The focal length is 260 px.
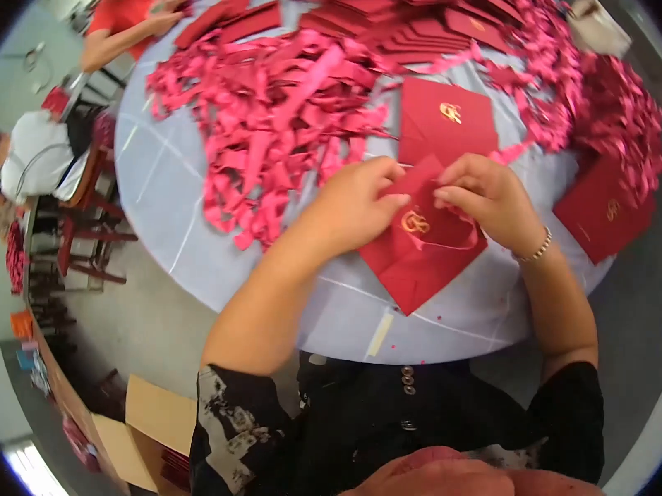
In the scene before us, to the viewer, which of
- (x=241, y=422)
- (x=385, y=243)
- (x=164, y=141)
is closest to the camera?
(x=241, y=422)

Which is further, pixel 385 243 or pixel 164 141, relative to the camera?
pixel 164 141

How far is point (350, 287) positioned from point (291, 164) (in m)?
0.163

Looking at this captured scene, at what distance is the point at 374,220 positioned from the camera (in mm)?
213

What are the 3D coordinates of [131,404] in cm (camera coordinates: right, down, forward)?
(-62.3, 48.4, 48.9)

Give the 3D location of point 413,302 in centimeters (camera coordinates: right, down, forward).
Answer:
(9.8, 6.5, 28.6)

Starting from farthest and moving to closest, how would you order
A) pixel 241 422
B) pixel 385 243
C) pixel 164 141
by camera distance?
pixel 164 141, pixel 385 243, pixel 241 422

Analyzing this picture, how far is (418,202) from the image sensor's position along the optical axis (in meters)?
0.269

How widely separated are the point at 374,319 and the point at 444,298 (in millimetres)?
90

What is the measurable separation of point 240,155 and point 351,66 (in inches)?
7.15

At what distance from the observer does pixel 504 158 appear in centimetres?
28.1

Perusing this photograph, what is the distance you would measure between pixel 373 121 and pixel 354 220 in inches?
7.04

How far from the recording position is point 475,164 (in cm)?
20.8

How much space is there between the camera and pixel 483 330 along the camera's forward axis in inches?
10.73

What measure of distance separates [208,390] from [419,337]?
254mm

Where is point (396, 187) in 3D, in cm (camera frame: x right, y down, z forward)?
(6.9, -6.5, 26.1)

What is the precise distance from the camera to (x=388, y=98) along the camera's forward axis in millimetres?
308

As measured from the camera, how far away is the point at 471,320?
0.912ft

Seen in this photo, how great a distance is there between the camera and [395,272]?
27.3 cm

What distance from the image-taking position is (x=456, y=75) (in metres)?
0.296

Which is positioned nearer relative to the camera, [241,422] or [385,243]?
[241,422]

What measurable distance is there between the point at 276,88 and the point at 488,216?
293 mm
